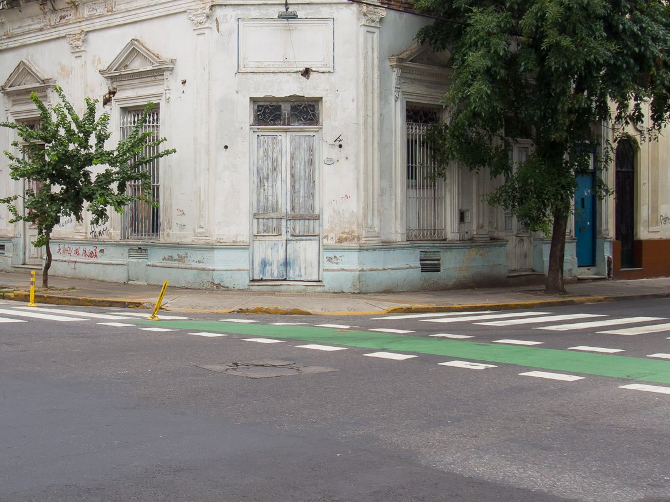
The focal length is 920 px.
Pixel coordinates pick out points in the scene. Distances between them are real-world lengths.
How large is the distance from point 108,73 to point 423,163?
768 cm

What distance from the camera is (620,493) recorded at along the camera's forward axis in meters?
5.48

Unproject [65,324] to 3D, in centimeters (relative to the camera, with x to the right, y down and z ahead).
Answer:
(-395, 108, 1328)

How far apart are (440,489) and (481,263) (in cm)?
1674

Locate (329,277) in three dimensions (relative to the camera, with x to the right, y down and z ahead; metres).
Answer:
(-0.12, 0.57, 19.34)

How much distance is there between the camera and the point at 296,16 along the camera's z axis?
1933 centimetres

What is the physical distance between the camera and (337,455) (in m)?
6.19

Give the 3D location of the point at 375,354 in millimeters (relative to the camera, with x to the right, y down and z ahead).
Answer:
(471, 1217, 10804)

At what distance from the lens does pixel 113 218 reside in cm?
2181

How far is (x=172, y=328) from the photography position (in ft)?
43.3

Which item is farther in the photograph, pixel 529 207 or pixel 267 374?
pixel 529 207

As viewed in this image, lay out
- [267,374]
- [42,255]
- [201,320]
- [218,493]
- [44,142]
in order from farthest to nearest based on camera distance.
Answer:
[42,255] > [44,142] > [201,320] > [267,374] > [218,493]

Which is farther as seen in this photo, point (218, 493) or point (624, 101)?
point (624, 101)

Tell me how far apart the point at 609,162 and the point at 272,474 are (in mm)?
18262

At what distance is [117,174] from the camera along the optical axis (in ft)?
61.8

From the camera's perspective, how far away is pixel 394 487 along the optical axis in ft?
18.0

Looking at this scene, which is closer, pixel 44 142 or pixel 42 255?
pixel 44 142

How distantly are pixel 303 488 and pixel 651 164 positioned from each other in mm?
24393

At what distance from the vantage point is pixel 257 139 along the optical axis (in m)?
19.5

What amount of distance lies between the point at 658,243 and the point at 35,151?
1819 centimetres

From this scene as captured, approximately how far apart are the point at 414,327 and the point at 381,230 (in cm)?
607

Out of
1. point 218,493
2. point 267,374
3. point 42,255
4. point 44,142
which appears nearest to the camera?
point 218,493

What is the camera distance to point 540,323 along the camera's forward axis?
1475 cm
